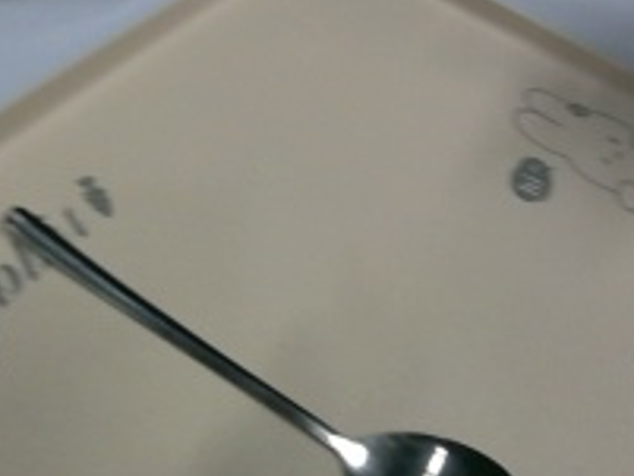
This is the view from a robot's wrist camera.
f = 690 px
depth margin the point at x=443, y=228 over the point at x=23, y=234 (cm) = 6.0
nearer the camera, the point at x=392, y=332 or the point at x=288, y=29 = point at x=392, y=332
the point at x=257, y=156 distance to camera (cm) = 27.9
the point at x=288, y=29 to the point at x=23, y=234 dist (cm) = 17.7
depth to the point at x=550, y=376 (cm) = 25.2
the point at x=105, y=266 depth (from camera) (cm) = 22.6
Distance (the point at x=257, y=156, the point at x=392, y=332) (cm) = 9.1
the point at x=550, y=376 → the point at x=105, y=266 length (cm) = 16.0
